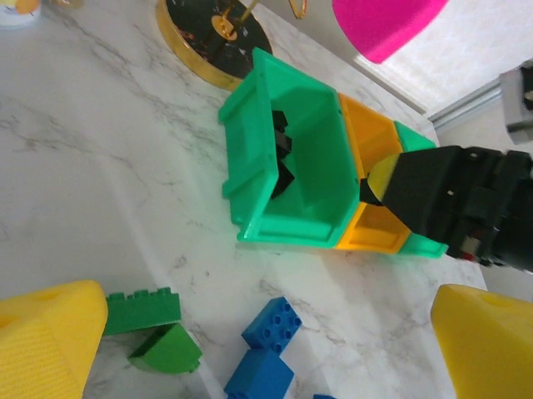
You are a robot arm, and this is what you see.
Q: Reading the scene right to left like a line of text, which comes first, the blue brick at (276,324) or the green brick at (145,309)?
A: the blue brick
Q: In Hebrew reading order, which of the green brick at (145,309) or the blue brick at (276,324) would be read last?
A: the green brick
